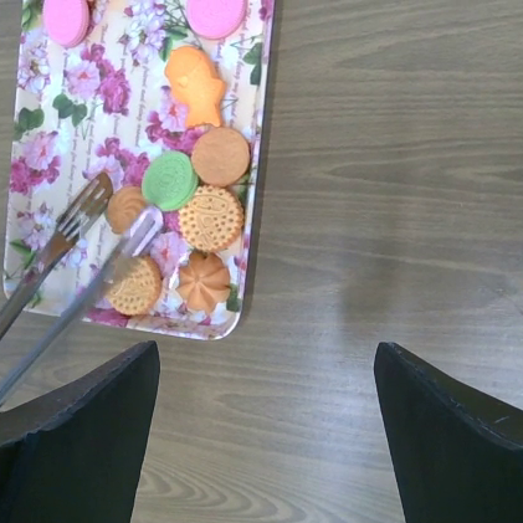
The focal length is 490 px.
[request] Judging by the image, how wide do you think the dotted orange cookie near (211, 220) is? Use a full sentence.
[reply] The width across the dotted orange cookie near (211, 220) works out to 4.3cm.
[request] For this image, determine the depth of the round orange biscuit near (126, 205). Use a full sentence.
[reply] The round orange biscuit near (126, 205) sits 36.3cm from the camera.
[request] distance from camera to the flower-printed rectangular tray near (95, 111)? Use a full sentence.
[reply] Seen from the camera, the flower-printed rectangular tray near (95, 111) lies at a depth of 38.1cm.
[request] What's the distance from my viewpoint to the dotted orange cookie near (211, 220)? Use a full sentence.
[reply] The camera sees the dotted orange cookie near (211, 220) at a depth of 34.3cm.
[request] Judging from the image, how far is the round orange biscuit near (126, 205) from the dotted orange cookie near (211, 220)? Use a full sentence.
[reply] The Euclidean distance from the round orange biscuit near (126, 205) to the dotted orange cookie near (211, 220) measures 7.1cm.
